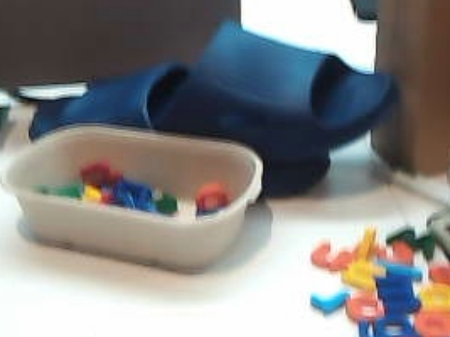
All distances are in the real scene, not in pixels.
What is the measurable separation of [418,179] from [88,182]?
265mm

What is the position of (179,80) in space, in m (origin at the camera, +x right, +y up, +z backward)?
(-0.040, 0.078, -0.668)

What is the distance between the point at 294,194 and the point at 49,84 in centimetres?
30.1

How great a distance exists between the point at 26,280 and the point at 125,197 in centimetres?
9.8

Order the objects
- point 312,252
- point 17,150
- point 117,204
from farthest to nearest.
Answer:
point 17,150
point 117,204
point 312,252

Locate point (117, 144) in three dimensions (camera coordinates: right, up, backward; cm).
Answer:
(-8.7, 2.0, -61.4)

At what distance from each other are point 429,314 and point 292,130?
166 mm

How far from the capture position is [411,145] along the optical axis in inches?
24.36

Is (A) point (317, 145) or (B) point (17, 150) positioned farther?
(B) point (17, 150)

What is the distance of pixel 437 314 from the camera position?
1.563 ft

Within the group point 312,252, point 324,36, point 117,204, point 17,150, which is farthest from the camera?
point 324,36

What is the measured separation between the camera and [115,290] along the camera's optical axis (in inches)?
20.22

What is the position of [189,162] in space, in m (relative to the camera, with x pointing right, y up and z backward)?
(-0.027, 0.005, -0.595)

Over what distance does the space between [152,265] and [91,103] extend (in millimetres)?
183

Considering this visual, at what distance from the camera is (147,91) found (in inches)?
24.80

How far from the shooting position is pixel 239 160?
1.869 feet

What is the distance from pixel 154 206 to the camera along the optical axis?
1.911ft

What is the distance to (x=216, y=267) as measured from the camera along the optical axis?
0.53 m

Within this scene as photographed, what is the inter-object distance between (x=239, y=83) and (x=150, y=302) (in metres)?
0.18

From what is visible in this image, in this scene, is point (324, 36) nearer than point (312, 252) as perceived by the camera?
No

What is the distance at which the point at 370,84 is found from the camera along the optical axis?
0.60 metres

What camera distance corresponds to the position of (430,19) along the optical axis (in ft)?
1.86

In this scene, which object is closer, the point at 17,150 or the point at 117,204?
the point at 117,204
